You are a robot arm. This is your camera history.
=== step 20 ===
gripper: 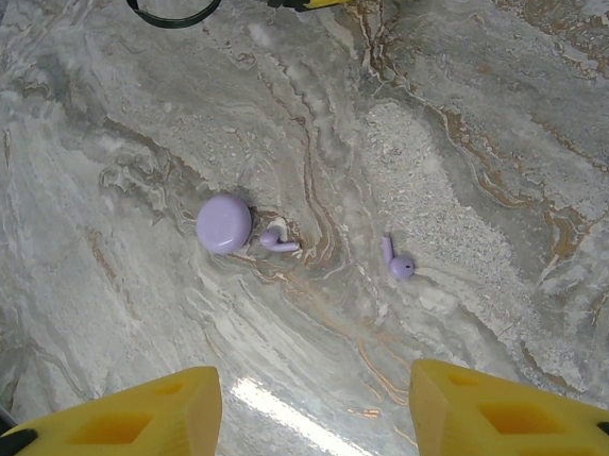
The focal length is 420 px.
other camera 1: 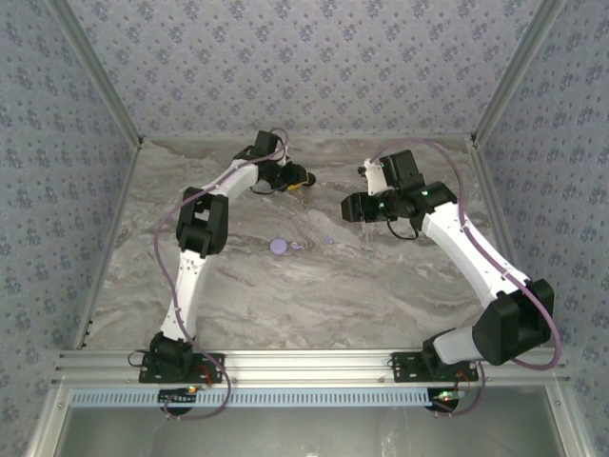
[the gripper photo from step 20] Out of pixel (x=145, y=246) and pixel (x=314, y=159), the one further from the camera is pixel (x=145, y=246).
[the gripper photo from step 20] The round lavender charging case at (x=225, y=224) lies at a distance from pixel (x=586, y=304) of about 10 inches.
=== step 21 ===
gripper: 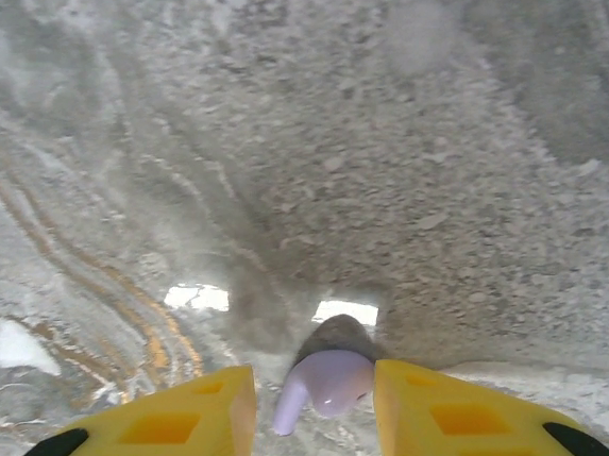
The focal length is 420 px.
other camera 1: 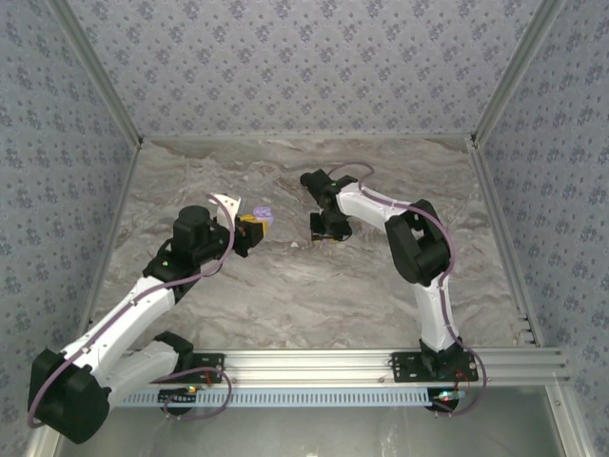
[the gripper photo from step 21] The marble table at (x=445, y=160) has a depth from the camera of 3 inches.
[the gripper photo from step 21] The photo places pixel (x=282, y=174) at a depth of 3 inches.
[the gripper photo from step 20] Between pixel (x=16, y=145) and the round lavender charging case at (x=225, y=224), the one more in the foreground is the round lavender charging case at (x=225, y=224).
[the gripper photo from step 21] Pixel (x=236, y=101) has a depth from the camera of 3 inches.
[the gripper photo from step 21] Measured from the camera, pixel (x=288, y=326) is 4 inches away.
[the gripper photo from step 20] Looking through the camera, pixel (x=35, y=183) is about 19 inches away.
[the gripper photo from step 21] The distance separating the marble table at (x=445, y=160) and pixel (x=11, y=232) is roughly 4 inches.
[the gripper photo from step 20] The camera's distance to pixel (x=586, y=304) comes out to 9 inches.
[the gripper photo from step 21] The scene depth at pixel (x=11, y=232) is 4 inches.
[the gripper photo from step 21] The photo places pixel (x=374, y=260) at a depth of 4 inches.
